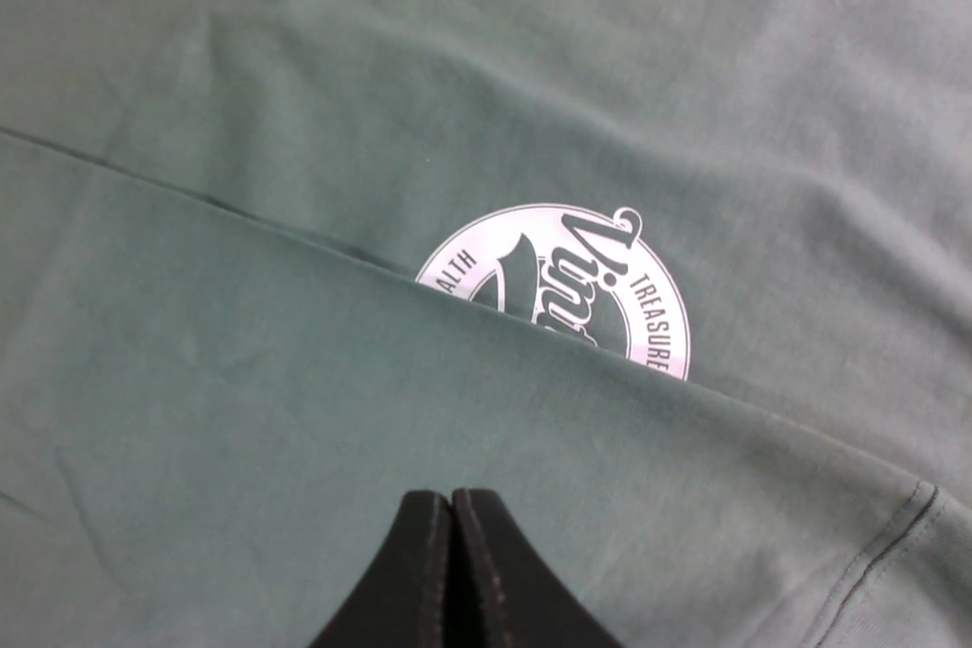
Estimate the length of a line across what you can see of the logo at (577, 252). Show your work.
Actual span ≈ 3.8 cm
Edge pixels: (550, 328), (593, 211)
Span in the image = √((593 − 550)² + (328 − 211)²) = 125 px
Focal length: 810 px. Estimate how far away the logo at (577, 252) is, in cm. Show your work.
Distance = focal length × actual span / span in the image = 810 × 3.8 / 125 = 24.6 cm
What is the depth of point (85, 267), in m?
0.251
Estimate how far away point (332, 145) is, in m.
0.254
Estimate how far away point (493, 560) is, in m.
0.092
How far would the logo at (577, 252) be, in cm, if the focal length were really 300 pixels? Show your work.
Distance = focal length × actual span / span in the image = 300 × 3.8 / 125 = 9.1 cm
